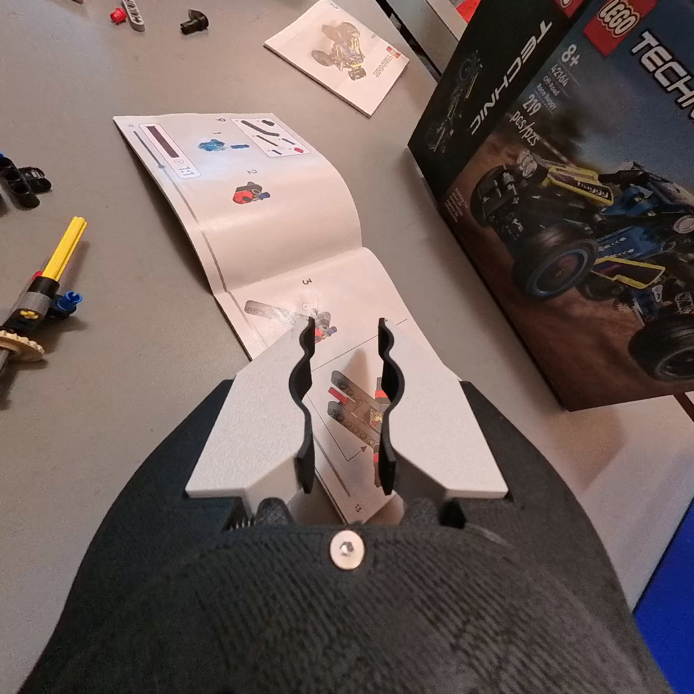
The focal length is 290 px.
farther from camera (the small leaflet at (338,56) vs the open instruction booklet at (281,232)): The small leaflet
less depth (the point at (54,94) vs the point at (423,443)): The point at (423,443)
Euclidean distance the small leaflet at (338,56) to the open instruction booklet at (281,232): 239 mm
the point at (142,72) distance to camera: 191 mm
the point at (356,300) camera range: 183 mm
